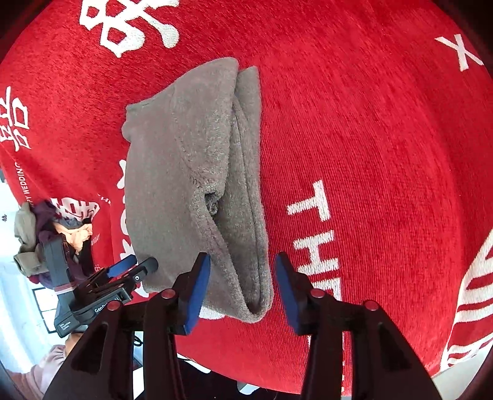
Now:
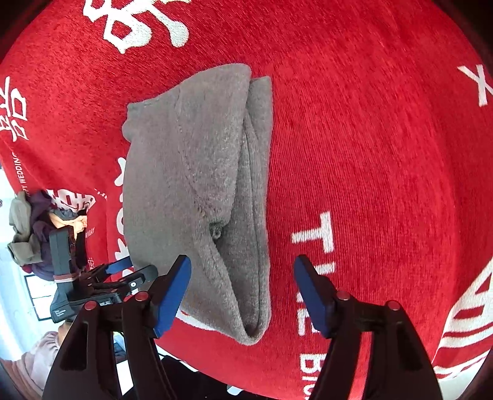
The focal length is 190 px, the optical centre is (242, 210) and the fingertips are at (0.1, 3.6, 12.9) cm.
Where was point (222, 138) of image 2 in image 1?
[213, 119]
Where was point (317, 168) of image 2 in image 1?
[305, 141]
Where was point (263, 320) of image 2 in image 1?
[265, 296]
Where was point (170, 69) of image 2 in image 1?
[164, 69]
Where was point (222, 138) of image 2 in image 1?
[213, 120]
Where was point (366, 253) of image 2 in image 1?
[364, 218]
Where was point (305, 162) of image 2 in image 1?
[294, 137]
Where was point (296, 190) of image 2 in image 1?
[288, 163]
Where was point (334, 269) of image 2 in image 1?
[333, 237]
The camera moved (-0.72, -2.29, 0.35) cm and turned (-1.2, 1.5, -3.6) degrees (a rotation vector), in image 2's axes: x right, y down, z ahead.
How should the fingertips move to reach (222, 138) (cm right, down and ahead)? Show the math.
Same point in image 1: (213, 119)
Lens distortion: too large to triangulate
Depth ≈ 14.0 cm
Right of the camera ≈ -1.5 cm
Down from the camera ≈ -5.6 cm
From the fingertips = (right, down, depth) − fingertips = (-1.5, -5.6, 14.0) − (0.1, 3.6, 12.9) = (-1.6, -9.2, 1.1) cm
Would closing now pinch that exact spot? no
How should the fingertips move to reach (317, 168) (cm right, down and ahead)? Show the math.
Same point in image 1: (305, 141)
Lens distortion: too large to triangulate
Depth ≈ 13.9 cm
Right of the camera ≈ 5.9 cm
Down from the camera ≈ -3.3 cm
From the fingertips = (right, down, depth) − fingertips = (5.9, -3.3, 13.9) − (0.1, 3.6, 12.9) = (5.8, -6.9, 1.0) cm
Would closing now pinch that exact spot? no
